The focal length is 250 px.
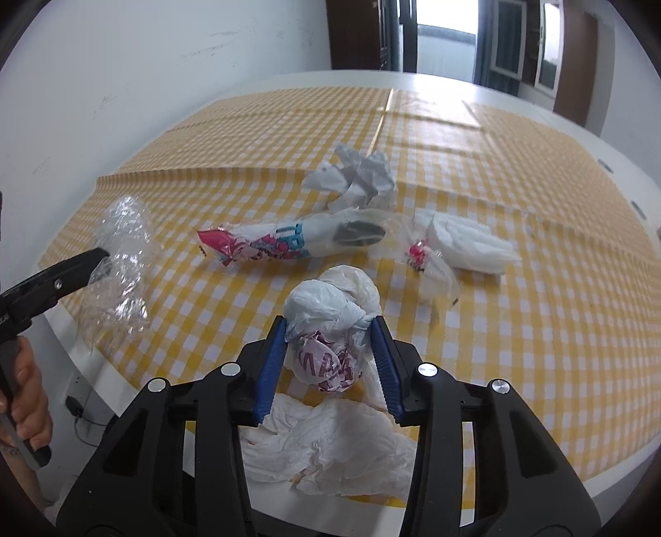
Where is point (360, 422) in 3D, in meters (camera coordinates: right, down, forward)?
(0.016, 0.086, 0.114)

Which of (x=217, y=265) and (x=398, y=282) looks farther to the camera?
(x=217, y=265)

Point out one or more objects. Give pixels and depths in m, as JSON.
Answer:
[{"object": "crumpled white tissue", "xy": [330, 450], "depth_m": 0.107}, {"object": "yellow checked tablecloth", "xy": [537, 331], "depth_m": 0.135}, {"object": "printed pink-and-blue wrapper", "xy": [286, 242], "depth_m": 0.167}, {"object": "crumpled grey paper ball", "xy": [359, 177], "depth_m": 0.188}]

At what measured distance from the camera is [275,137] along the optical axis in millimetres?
362

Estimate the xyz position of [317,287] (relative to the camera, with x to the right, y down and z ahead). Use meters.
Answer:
(-0.006, 0.012, 0.114)

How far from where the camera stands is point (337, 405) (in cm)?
12.4

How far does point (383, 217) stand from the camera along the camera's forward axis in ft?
0.55

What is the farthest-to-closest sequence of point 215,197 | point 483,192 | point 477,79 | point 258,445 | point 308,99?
point 477,79 > point 308,99 > point 215,197 > point 483,192 > point 258,445

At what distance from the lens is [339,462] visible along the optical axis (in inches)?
4.04

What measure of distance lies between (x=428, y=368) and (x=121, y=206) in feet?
0.62

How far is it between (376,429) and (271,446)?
0.194 ft

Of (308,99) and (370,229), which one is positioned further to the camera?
(308,99)

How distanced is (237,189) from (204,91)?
2.658 feet

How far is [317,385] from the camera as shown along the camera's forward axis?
0.10m

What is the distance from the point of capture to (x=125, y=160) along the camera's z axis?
0.47m

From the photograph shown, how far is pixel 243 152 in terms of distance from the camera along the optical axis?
0.34 metres

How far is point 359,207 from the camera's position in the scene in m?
0.20

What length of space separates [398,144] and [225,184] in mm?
234
